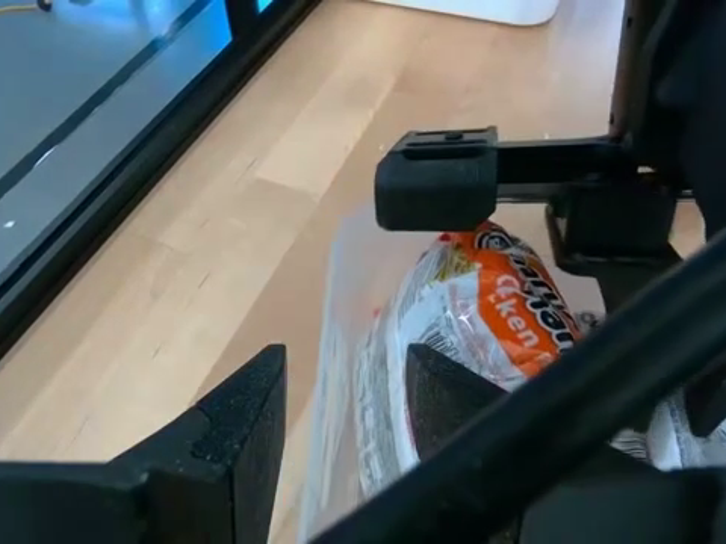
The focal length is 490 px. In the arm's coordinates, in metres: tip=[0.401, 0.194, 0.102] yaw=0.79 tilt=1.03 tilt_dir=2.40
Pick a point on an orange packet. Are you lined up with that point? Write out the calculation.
Orange packet: at (499, 302)
Going straight down, the gripper lands at: (345, 495)
Offset right in the picture ~ 0.043 m
Offset up in the picture ~ 0.023 m
Picture right, in the arm's axes = (cos(yaw), sin(yaw)) = (cos(0.79), sin(0.79)) = (0.704, 0.710)
Picture up, in the arm's axes = (-sin(yaw), cos(yaw)) = (-0.710, 0.704)
Move = offset right * picture right + offset up * picture up = 0.043 * (0.704, 0.710) + 0.023 * (-0.710, 0.704) = (0.014, 0.047) m
Goal = tip + move = (0.401, 0.194) + (0.014, 0.047) = (0.415, 0.241) m
Distance to move = sqrt(0.014**2 + 0.047**2) = 0.049 m
Lined up (within 0.02 m)? 0.049 >= 0.02, so no
